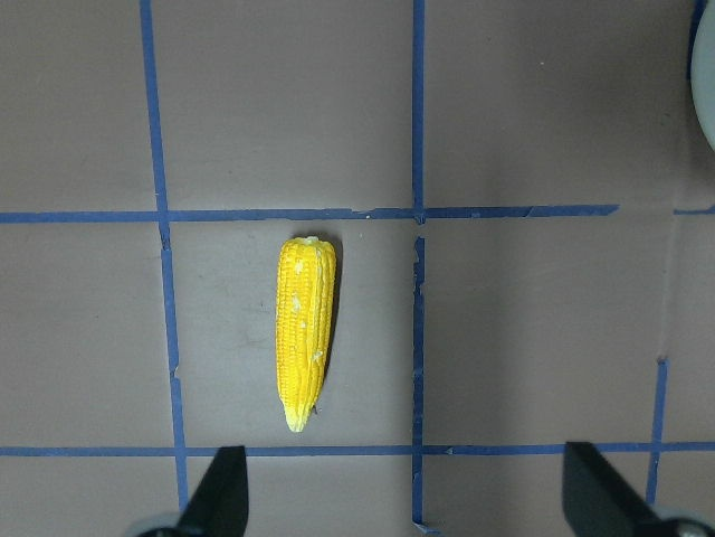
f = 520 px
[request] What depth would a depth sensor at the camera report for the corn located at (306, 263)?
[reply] Approximately 45.6 centimeters.
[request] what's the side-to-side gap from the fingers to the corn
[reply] 6.0 centimeters to the left.
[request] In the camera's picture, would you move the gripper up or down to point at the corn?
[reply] Up.
